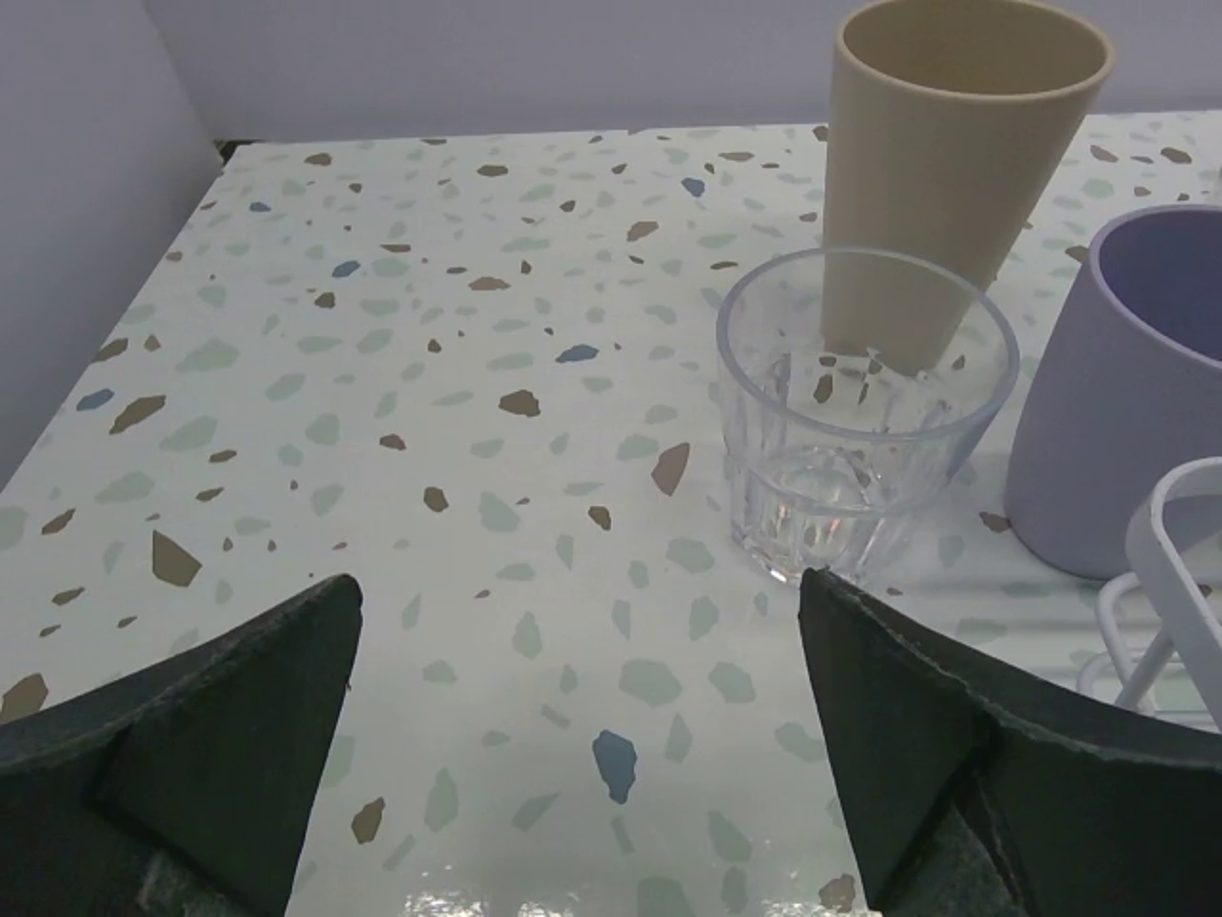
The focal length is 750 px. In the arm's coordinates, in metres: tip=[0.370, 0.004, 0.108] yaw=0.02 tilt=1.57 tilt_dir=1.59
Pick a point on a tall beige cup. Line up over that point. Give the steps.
Tall beige cup: at (961, 96)
Where the gripper would land: (616, 765)
Offset right in the picture ~ 0.111 m
Offset up in the picture ~ 0.145 m
Picture right, in the arm's axes = (cos(yaw), sin(yaw)) = (cos(0.02), sin(0.02)) = (1.000, 0.020)
Picture up, in the arm's axes = (-sin(yaw), cos(yaw)) = (-0.020, 1.000)
Move = offset right * picture right + offset up * picture up = 0.111 * (1.000, 0.020) + 0.145 * (-0.020, 1.000) = (0.108, 0.147) m
Goal = tip + move = (0.370, 0.004) + (0.108, 0.147) = (0.478, 0.151) m
Length of the move = sqrt(0.108**2 + 0.147**2) = 0.182 m
Lined up already (within 0.02 m)? 0.182 >= 0.02, so no
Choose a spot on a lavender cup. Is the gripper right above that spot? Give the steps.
Lavender cup: at (1121, 409)
Where the gripper would land: (616, 765)
Offset right in the picture ~ 0.142 m
Offset up in the picture ~ 0.061 m
Picture right, in the arm's axes = (cos(yaw), sin(yaw)) = (cos(0.02), sin(0.02)) = (1.000, 0.020)
Picture up, in the arm's axes = (-sin(yaw), cos(yaw)) = (-0.020, 1.000)
Move = offset right * picture right + offset up * picture up = 0.142 * (1.000, 0.020) + 0.061 * (-0.020, 1.000) = (0.141, 0.064) m
Goal = tip + move = (0.370, 0.004) + (0.141, 0.064) = (0.511, 0.068) m
Length of the move = sqrt(0.141**2 + 0.064**2) = 0.155 m
Lined up (within 0.02 m)? 0.155 >= 0.02, so no
